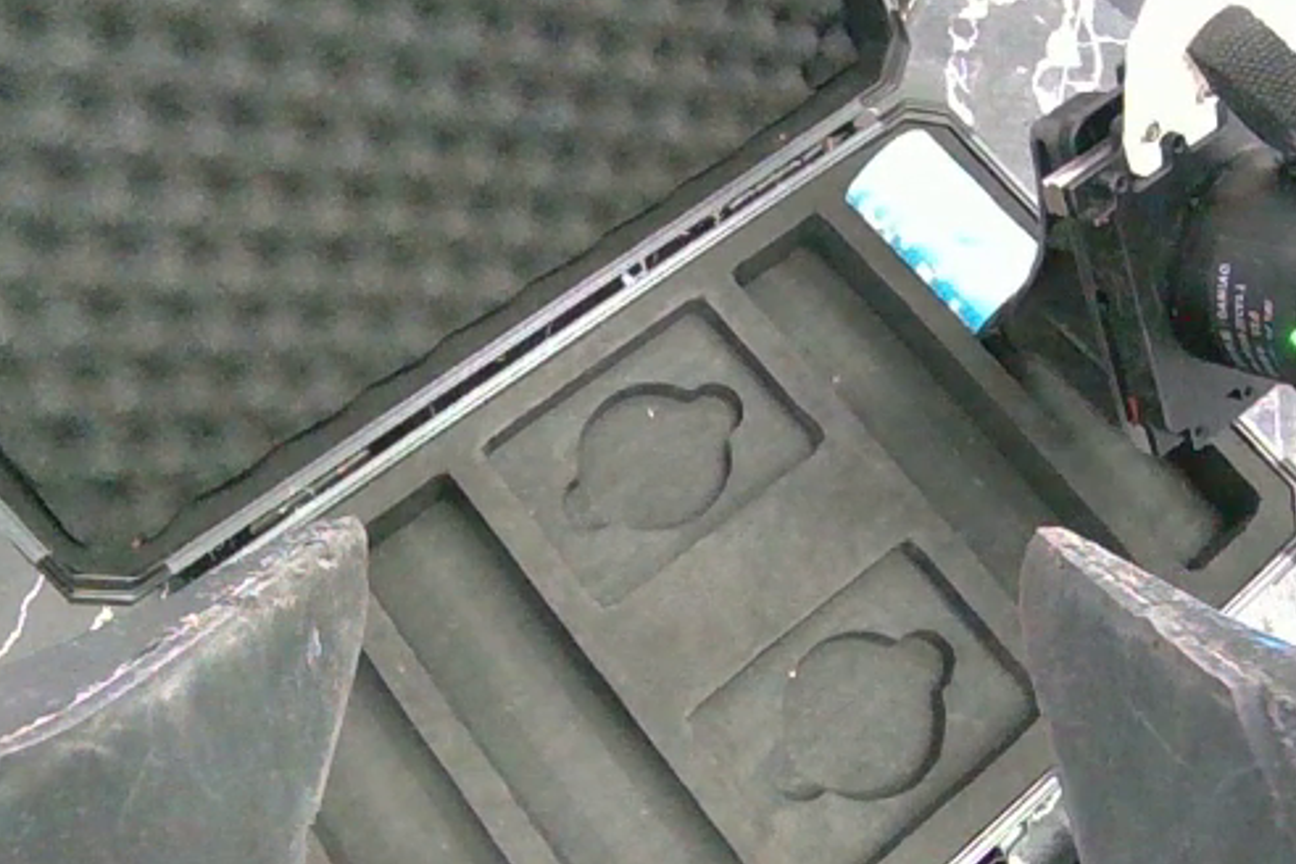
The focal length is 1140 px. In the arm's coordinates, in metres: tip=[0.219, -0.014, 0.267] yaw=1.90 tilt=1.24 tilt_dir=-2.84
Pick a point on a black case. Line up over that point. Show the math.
Black case: pixel (280, 117)
Going straight down, the gripper lands at: (644, 714)
Gap right in the image ≈ -0.113 m
Gap up in the image ≈ 0.167 m
Image right, in the arm's axes = (cos(yaw), sin(yaw)) = (cos(1.90), sin(1.90)) = (-0.323, 0.946)
Image up, in the arm's axes = (-sin(yaw), cos(yaw)) = (-0.946, -0.323)
Move = gap right × image right + gap up × image up = -0.113 × (-0.323, 0.946) + 0.167 × (-0.946, -0.323) = (-0.121, -0.161) m
New position = tip + move = (0.219, -0.014) + (-0.121, -0.161) = (0.098, -0.175) m
Distance to move = √((-0.121)² + (-0.161)²) = 0.201 m
Lined up already (within 0.02 m)? 0.201 ≥ 0.02, so no
